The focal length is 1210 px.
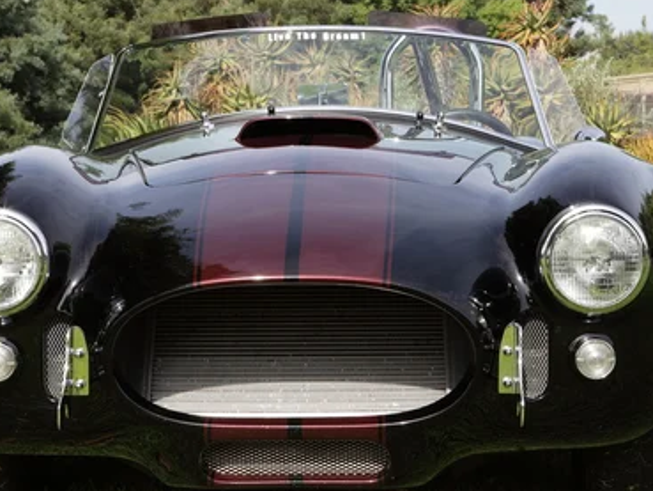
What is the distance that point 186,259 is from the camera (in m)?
2.59

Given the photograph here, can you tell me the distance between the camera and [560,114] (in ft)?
13.2

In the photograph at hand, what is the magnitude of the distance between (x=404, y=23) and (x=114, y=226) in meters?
2.05

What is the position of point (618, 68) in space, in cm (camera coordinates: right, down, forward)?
(1303, -790, 5406)

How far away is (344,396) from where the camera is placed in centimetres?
263

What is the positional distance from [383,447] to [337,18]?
42495mm

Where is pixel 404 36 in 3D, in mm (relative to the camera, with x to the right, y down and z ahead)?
(265, -712, 4116)

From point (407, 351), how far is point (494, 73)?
5.37ft

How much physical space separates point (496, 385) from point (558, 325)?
18 centimetres

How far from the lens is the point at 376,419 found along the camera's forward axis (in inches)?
100

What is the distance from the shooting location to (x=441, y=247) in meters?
2.62

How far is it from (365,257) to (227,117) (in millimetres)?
1503

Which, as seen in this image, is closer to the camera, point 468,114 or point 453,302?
point 453,302

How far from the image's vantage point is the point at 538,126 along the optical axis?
384cm

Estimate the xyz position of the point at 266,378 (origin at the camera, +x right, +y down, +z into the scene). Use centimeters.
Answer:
(-13, 29, 269)

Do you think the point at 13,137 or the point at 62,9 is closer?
the point at 13,137

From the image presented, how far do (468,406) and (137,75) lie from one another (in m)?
2.21

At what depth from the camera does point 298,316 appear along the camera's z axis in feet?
9.10

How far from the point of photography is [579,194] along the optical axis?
8.83ft

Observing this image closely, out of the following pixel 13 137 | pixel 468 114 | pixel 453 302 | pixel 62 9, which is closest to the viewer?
pixel 453 302

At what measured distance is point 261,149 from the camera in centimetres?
308

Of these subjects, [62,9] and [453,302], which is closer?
[453,302]

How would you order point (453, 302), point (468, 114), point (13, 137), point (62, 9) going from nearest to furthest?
point (453, 302) < point (468, 114) < point (13, 137) < point (62, 9)
